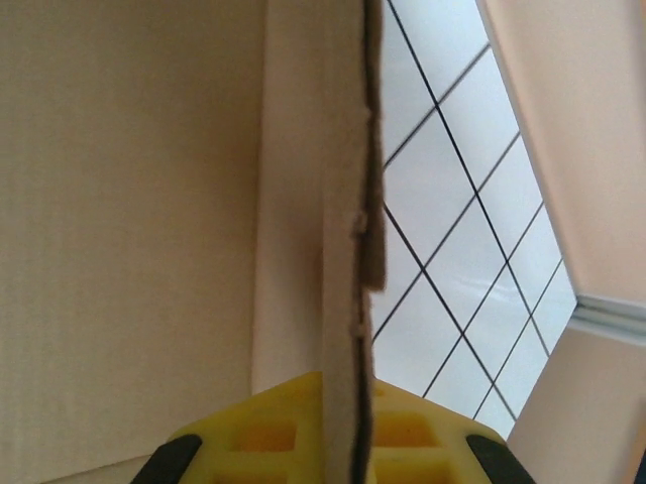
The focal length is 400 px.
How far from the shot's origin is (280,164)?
241mm

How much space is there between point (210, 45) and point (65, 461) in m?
0.233

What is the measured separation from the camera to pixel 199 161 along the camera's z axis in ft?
0.737

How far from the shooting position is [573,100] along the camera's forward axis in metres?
0.401

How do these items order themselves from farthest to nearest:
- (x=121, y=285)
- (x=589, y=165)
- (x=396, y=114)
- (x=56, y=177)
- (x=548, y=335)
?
1. (x=548, y=335)
2. (x=589, y=165)
3. (x=396, y=114)
4. (x=121, y=285)
5. (x=56, y=177)

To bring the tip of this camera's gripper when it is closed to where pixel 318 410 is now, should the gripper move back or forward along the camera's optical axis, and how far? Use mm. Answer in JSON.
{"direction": "back", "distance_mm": 23}

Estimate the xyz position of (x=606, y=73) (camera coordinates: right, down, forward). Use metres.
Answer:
(0.262, -0.160, 0.365)

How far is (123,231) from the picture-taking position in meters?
0.206

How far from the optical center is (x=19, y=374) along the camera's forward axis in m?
0.187

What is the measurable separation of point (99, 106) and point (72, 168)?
3.3 cm

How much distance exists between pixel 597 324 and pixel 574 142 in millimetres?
308

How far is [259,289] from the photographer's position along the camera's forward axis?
0.839 ft

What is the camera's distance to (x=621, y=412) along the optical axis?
508mm

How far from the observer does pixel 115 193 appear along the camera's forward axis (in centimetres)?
20.2

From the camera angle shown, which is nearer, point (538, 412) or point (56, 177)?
point (56, 177)

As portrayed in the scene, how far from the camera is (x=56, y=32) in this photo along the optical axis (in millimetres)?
179

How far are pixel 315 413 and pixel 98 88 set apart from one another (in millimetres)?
194

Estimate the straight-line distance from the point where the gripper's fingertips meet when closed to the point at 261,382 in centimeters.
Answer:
17.9

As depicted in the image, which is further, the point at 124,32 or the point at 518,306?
the point at 518,306

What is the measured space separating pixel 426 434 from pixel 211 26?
23.1 cm

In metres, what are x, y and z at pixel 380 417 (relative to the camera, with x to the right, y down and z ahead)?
(0.010, 0.030, 0.069)

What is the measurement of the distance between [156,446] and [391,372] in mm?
194

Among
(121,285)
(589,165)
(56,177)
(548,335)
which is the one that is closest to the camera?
(56,177)

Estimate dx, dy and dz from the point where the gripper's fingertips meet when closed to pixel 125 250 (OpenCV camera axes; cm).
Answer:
(-10.5, -3.2, 11.5)

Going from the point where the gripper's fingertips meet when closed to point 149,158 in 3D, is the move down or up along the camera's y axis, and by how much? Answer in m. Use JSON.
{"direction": "up", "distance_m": 0.080}

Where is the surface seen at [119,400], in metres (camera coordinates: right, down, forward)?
(-0.111, 0.084, 0.215)

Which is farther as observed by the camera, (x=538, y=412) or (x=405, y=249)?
(x=538, y=412)
